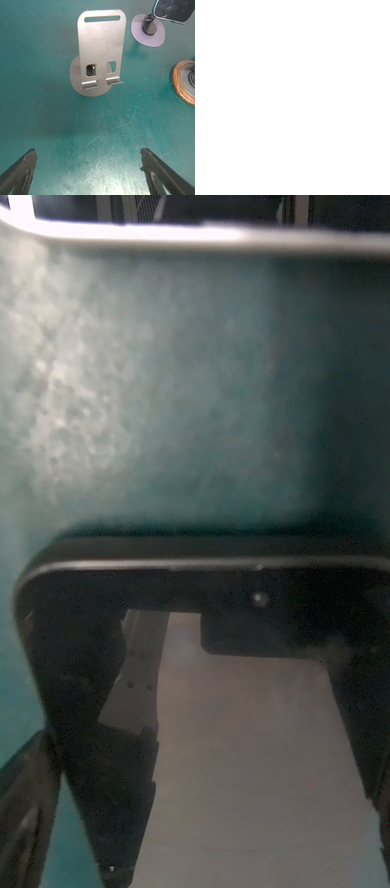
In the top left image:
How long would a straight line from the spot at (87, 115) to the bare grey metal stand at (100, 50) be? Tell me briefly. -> Looks like 0.102 metres.
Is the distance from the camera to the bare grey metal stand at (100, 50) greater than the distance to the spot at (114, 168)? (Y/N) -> N
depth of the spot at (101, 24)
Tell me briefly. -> It's 0.121 metres away.
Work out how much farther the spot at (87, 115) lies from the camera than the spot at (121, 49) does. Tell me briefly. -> Roughly 0.045 metres farther from the camera.
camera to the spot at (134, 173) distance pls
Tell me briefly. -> The depth is 0.185 metres.
